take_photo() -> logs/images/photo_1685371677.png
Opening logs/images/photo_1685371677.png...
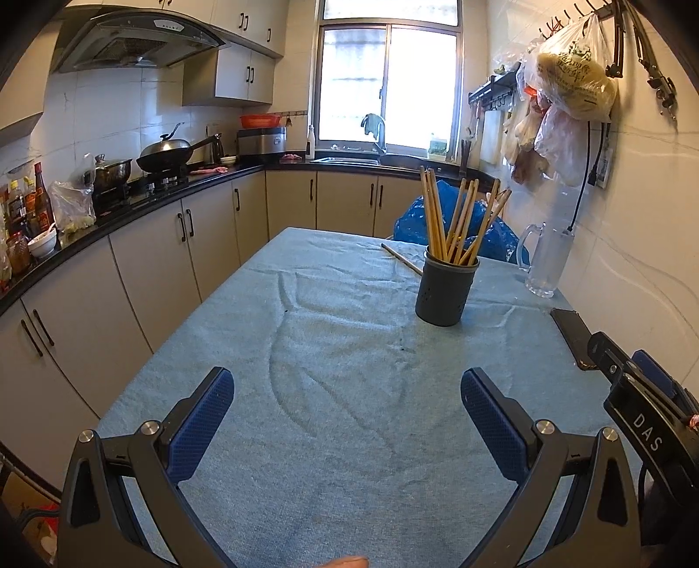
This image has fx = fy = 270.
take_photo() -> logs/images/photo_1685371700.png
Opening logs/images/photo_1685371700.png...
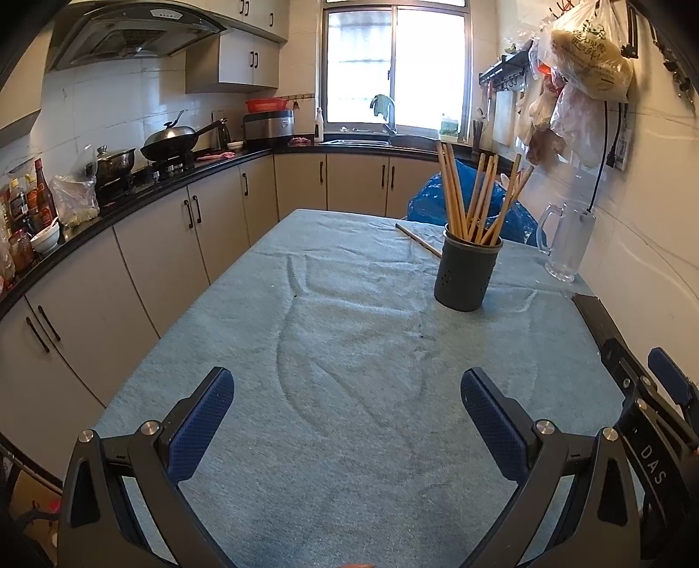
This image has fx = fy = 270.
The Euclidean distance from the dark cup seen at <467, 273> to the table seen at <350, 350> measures 17 cm.
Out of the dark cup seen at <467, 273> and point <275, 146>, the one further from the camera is point <275, 146>.
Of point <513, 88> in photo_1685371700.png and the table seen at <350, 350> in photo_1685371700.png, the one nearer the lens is the table seen at <350, 350> in photo_1685371700.png.
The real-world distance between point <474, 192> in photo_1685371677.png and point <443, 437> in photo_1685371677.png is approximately 36 cm.
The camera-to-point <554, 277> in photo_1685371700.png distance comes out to 44 cm.
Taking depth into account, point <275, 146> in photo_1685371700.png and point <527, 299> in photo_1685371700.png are 164 cm apart.
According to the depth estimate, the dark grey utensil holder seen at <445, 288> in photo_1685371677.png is 35 cm from the camera.
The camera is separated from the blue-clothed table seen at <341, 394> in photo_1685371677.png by 27 cm.
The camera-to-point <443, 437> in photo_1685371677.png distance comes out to 23 cm.
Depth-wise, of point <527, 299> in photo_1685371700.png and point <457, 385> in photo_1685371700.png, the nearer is point <457, 385> in photo_1685371700.png.
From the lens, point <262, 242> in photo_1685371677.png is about 175 cm away.
